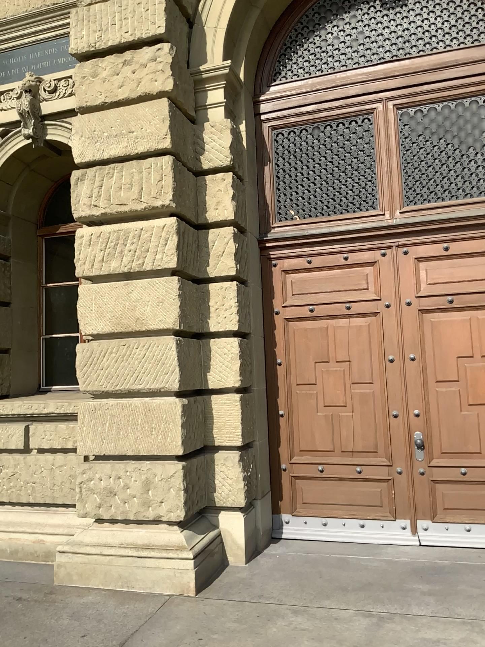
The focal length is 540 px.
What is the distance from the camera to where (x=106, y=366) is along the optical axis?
4.49 meters

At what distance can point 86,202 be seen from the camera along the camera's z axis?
4.61 metres

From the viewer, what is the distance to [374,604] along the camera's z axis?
3.78 meters

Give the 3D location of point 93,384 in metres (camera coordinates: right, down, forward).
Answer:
(-1.23, 0.56, 4.47)

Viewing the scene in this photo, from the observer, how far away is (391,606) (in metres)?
3.73

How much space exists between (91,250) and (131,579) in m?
2.65

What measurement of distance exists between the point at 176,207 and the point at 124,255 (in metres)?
0.65

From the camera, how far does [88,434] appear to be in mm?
4504

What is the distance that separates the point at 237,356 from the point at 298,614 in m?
2.10

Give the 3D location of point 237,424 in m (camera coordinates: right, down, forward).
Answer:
(-0.04, 0.97, 4.85)

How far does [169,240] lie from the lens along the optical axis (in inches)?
183

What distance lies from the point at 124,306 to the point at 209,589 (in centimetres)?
237

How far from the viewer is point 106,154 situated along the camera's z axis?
15.3ft

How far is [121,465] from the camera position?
175 inches

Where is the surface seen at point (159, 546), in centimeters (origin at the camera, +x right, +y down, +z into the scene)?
(-63, 176, 414)

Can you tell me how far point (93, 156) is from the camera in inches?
184

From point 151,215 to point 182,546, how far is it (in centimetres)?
268

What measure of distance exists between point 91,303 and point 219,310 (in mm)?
1108
